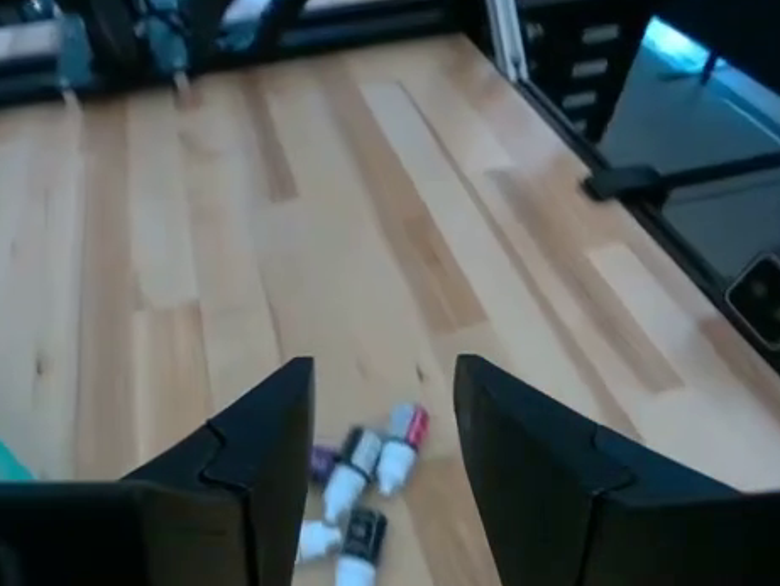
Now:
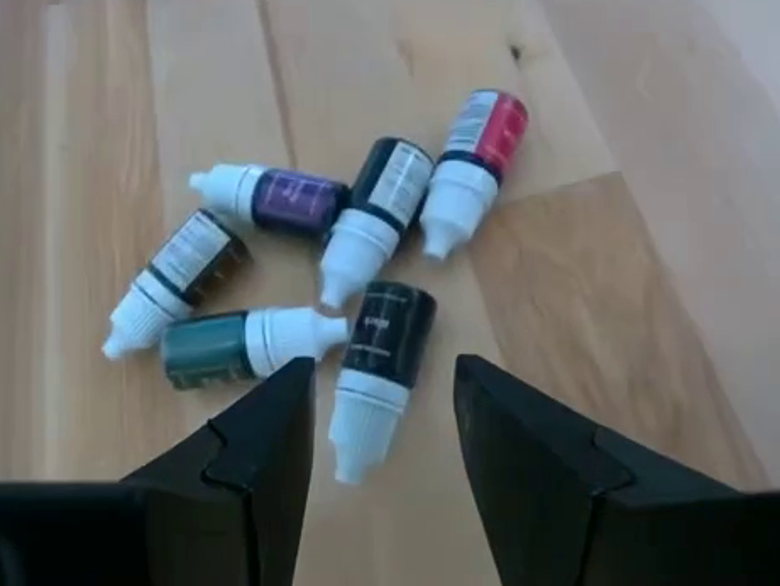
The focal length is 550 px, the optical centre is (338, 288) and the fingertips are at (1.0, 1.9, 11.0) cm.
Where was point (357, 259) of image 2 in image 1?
[344, 493]
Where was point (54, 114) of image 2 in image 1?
[142, 386]
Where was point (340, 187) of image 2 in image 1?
[335, 453]
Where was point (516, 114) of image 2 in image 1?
[423, 417]
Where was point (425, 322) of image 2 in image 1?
[382, 531]
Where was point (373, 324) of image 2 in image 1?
[356, 530]
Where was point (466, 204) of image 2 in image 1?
[400, 465]
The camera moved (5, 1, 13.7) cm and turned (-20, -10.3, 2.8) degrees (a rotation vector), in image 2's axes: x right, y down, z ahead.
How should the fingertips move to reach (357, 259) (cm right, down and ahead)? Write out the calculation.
Match in image 1: (344, 493)
Lens distortion: small
With the camera's turn undone = (344, 493) rotated by (20, 10.3, -2.8) degrees = (447, 291)
Shift in x = 447 - 357 = 90 px
Pixels from centre = 447 - 338 = 109 px
Depth = (focal length * move right - pixels from centre * move ahead) / shift = (550 * 5 - 109 * 13.7) / 90 = (2750 - 1493.3) / 90 = 1256.7 / 90 = 14.0 cm
Right of the camera = (x - centre x) * depth / focal length = (357 - 338) * 14.0 / 550 = 0.5 cm
Down from the camera = (y - centre y) * depth / focal length = (259 - 288) * 14.0 / 550 = -0.7 cm
From the fingertips = (right, down, depth) - fingertips = (0.5, -0.7, 14.0) - (1.0, 1.9, 11.0) = (-0.5, -2.6, 3.0) cm
If I closed now, would that point be between the fingertips? no
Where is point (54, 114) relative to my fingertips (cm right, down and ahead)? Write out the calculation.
Match in image 1: (142, 386)
Lens distortion: small
With the camera's turn undone = (142, 386) rotated by (20, 10.3, -2.8) degrees = (249, 198)
Shift in x = 249 - 54 = 195 px
Pixels from centre = 249 - 338 = -89 px
Depth = (focal length * move right - pixels from centre * move ahead) / shift = (550 * 5 - (-89) * 13.7) / 195 = (2750 - (-1219.3)) / 195 = 3969.3 / 195 = 20.4 cm
Right of the camera = (x - centre x) * depth / focal length = (54 - 338) * 20.4 / 550 = -10.5 cm
Down from the camera = (y - centre y) * depth / focal length = (114 - 288) * 20.4 / 550 = -6.5 cm
From the fingertips = (right, down, depth) - fingertips = (-10.5, -6.5, 20.4) - (1.0, 1.9, 11.0) = (-11.5, -8.4, 9.4) cm
If I closed now, would that point be between the fingertips? no
